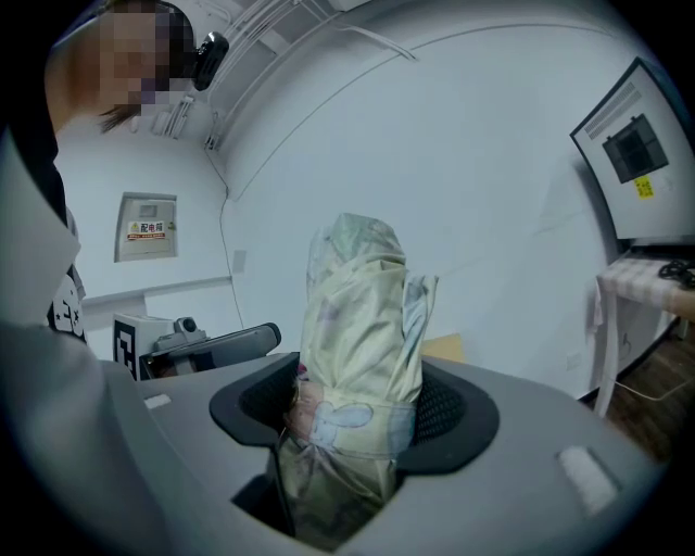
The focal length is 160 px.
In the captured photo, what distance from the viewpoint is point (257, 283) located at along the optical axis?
3.741ft

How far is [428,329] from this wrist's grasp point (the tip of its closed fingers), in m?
0.618

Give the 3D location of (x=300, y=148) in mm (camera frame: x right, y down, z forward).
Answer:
(-296, -768, 832)

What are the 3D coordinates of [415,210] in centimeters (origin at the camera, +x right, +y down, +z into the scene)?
(25.9, -25.2, 59.2)

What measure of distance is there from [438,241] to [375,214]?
280 millimetres

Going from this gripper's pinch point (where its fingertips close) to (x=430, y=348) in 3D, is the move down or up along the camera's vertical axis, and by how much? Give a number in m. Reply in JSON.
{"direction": "down", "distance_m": 0.218}

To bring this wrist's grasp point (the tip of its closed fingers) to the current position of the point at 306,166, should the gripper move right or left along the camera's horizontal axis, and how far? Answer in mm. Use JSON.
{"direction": "left", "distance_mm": 233}

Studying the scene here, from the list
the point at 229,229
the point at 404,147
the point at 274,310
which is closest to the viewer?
the point at 404,147

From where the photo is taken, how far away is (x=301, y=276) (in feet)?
2.994

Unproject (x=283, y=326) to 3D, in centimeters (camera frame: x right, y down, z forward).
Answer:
(-44.0, 35.2, 104.0)

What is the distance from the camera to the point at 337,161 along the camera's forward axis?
73.1 cm

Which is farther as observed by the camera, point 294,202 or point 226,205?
point 226,205

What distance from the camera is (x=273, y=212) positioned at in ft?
3.222

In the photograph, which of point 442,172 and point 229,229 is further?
point 229,229

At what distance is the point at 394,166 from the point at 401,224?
0.834 ft

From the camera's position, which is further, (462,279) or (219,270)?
(219,270)

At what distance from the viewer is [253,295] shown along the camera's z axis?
1187mm

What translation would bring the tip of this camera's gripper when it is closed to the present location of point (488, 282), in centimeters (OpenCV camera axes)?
(50.7, -2.3, 38.0)

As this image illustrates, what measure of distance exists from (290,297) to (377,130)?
3.326 feet

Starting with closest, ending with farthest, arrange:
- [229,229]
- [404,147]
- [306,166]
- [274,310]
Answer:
1. [404,147]
2. [306,166]
3. [274,310]
4. [229,229]

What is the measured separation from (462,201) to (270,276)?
1.126 metres

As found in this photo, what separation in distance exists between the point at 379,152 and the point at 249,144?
4.092 feet

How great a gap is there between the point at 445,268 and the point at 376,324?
0.600 m

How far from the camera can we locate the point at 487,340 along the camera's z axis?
493 millimetres

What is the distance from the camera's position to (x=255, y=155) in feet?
3.418

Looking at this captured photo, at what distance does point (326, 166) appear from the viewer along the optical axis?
762 mm

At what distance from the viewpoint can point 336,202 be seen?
2.487 feet
